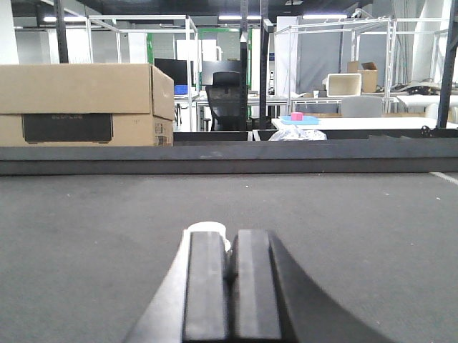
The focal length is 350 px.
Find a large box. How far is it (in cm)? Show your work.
Pixel: (56, 105)
Edge pixels: (86, 64), (86, 145)
Apparent size = 145 - 64 = 81 px
Real size ≈ 21.6 cm
Distance from the camera = focal length * real size / apparent size = 350 * 21.6 / 81 = 93.3 cm
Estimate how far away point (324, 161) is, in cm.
95.3
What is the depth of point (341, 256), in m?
0.512
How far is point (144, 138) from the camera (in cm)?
97.4
